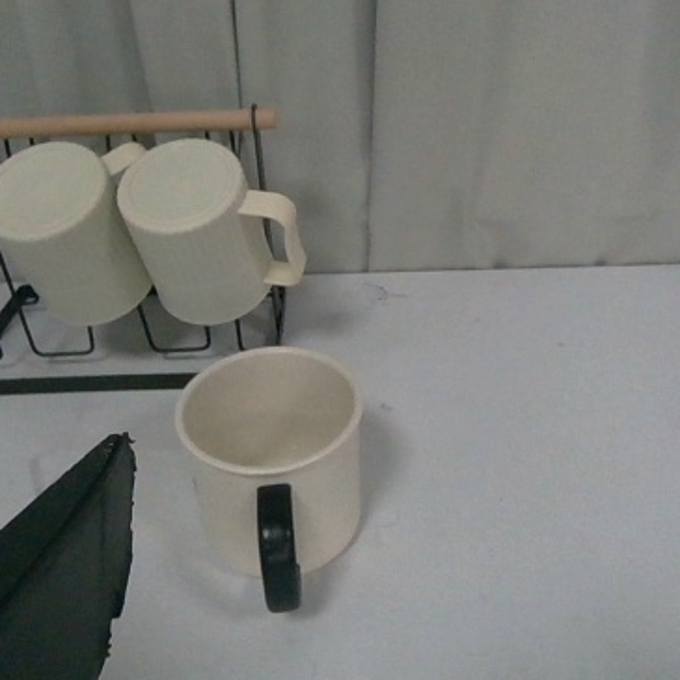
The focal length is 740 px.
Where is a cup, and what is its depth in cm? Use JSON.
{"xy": [269, 416], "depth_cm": 44.3}
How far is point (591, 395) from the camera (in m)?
0.510
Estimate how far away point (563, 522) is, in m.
0.416
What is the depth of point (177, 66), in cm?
52.7
